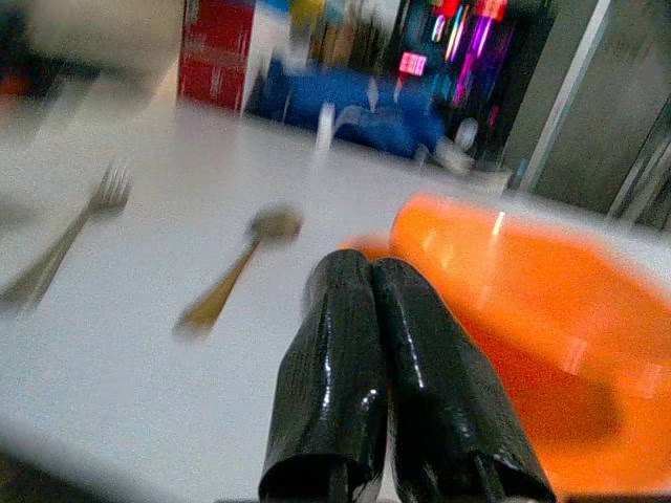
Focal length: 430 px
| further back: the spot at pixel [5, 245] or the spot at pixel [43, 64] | The spot at pixel [5, 245] |
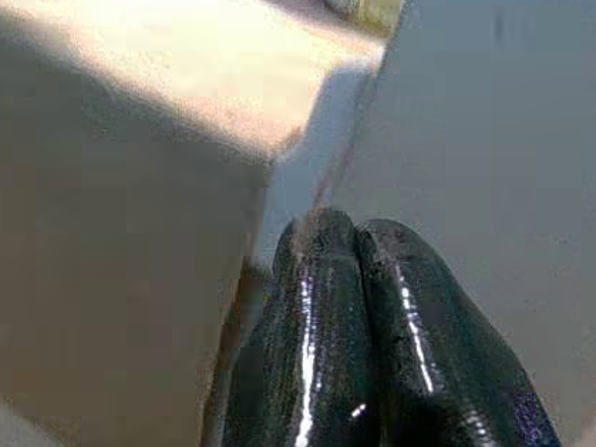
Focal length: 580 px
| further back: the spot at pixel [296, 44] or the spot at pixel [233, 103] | The spot at pixel [296, 44] |
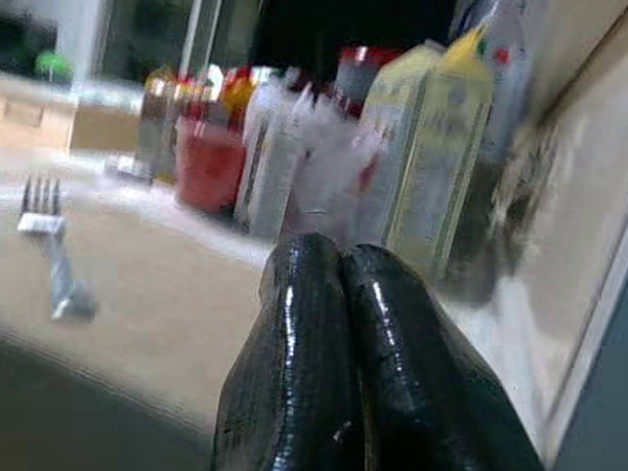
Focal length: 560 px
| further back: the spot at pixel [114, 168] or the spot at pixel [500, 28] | The spot at pixel [114, 168] |
